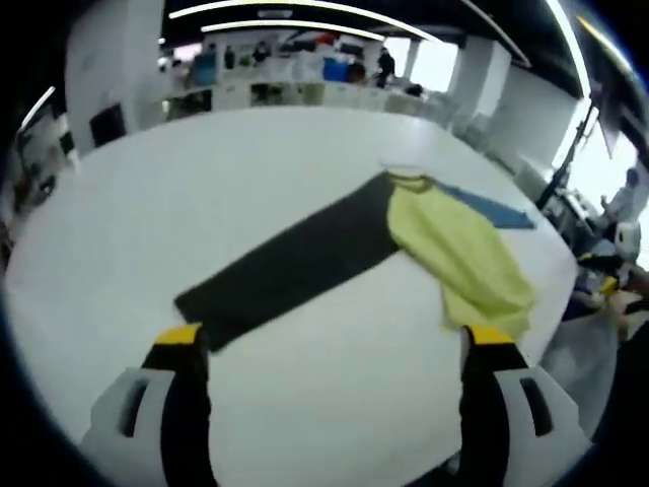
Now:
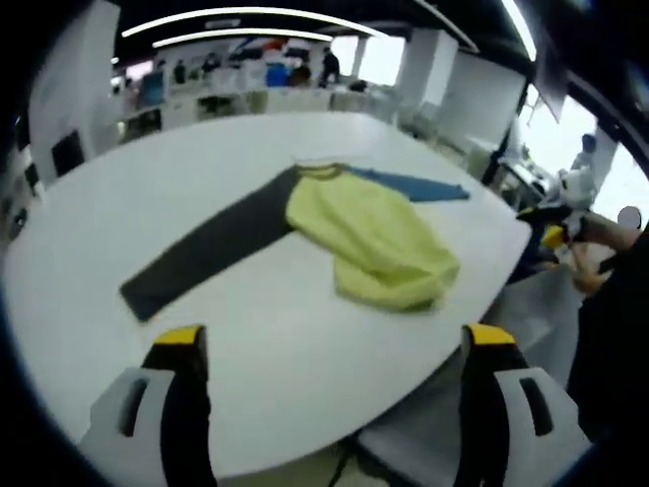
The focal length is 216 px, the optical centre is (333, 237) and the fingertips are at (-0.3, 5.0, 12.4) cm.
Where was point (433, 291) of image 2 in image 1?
[523, 326]
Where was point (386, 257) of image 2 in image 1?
[489, 287]
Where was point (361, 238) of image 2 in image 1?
[467, 265]
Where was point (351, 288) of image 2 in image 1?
[459, 320]
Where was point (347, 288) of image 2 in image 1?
[456, 320]
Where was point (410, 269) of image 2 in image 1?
[508, 302]
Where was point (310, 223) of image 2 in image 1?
[416, 243]
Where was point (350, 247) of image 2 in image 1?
[455, 273]
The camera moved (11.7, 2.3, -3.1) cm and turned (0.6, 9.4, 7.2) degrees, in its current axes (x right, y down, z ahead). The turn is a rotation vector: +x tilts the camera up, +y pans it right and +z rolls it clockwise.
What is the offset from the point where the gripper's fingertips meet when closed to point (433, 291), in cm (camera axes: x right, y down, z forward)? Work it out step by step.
In image 1: (523, 326)
Lens distortion: too large to triangulate
Depth ≈ 28.6 cm
Right of the camera ≈ 14.7 cm
Down from the camera ≈ 7.9 cm
From the fingertips = (right, down, depth) − fingertips = (14.7, 7.9, 28.6) − (-0.3, 5.0, 12.4) = (15.0, 2.9, 16.2) cm
Between the fingers? no
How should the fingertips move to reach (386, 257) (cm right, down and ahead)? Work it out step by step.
In image 1: (489, 287)
Lens distortion: too large to triangulate
Depth ≈ 32.3 cm
Right of the camera ≈ 8.2 cm
Down from the camera ≈ 3.0 cm
From the fingertips = (right, down, depth) − fingertips = (8.2, 3.0, 32.3) − (-0.3, 5.0, 12.4) = (8.5, -2.0, 19.9) cm
Between the fingers? no
